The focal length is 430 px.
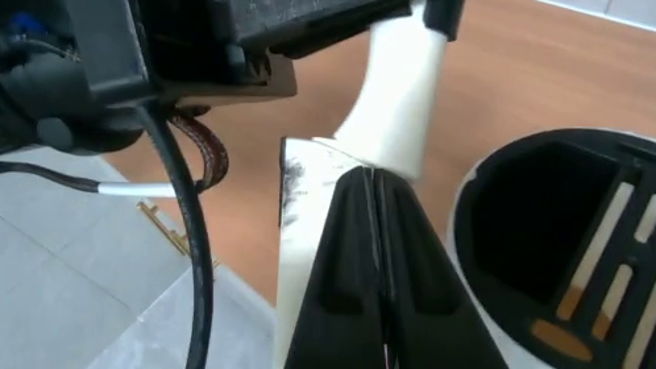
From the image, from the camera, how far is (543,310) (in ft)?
0.665

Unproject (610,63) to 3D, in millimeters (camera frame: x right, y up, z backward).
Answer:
(386, 165, -578)

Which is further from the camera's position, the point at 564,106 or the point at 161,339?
the point at 161,339

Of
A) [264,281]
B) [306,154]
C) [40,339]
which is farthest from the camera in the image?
[40,339]

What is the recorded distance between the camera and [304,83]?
0.642m

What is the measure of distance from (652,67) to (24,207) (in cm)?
113.5

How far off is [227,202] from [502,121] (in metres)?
0.358

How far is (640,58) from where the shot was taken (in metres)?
0.573

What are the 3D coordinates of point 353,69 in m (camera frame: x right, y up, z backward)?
(0.040, 0.174, -0.654)

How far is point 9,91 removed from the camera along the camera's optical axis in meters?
0.150

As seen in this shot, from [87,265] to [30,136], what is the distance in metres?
1.053

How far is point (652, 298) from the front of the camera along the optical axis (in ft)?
0.647

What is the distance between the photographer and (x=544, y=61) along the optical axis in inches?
23.63

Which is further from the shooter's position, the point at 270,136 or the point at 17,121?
the point at 270,136

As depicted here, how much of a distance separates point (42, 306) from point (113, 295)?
0.170 metres

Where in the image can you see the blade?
(302, 287)

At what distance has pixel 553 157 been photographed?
0.823ft

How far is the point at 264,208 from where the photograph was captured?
51.3cm
